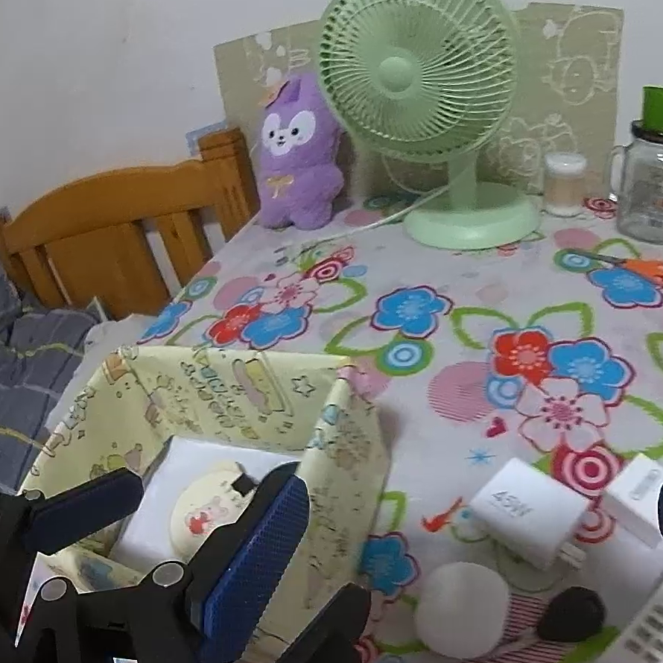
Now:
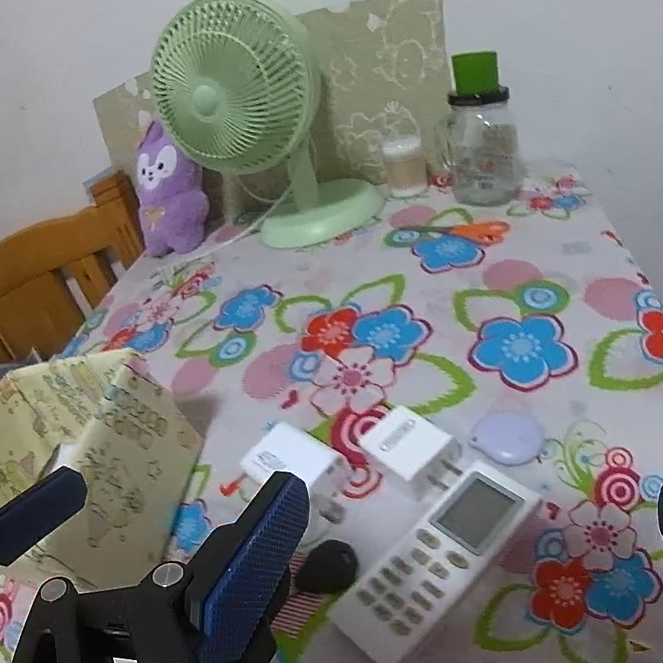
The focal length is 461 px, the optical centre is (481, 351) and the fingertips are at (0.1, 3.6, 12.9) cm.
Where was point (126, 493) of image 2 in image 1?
[338, 536]
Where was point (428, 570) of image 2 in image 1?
out of view
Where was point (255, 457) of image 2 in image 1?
[490, 496]
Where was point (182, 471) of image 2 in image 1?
[373, 499]
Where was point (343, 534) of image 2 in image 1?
[586, 581]
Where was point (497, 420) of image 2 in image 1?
out of view
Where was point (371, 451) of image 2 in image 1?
[621, 498]
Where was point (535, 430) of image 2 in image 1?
out of view
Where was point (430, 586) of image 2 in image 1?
out of view
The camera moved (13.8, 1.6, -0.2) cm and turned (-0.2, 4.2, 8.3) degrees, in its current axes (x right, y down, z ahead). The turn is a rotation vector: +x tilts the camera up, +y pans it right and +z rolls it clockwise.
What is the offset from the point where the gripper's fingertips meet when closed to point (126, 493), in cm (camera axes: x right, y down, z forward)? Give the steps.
Same point in image 1: (338, 536)
Lens distortion: too large to triangulate
Depth by eye ~ 20.0 cm
Right of the camera ~ -20.8 cm
Down from the camera ~ 8.3 cm
Offset = (right, down, depth) - fingertips = (-20.8, 8.3, 20.0) - (0.1, 3.6, 12.9) = (-20.9, 4.7, 7.1) cm
Between the fingers? no
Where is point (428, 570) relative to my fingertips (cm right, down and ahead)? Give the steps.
Same point in image 1: out of view, so can't triangulate
Depth by eye ~ 20.4 cm
Right of the camera ~ -2.6 cm
Down from the camera ~ 10.6 cm
Offset = (right, down, depth) - fingertips = (-2.6, 10.6, 20.4) - (0.1, 3.6, 12.9) = (-2.7, 7.0, 7.5) cm
Between the fingers? no
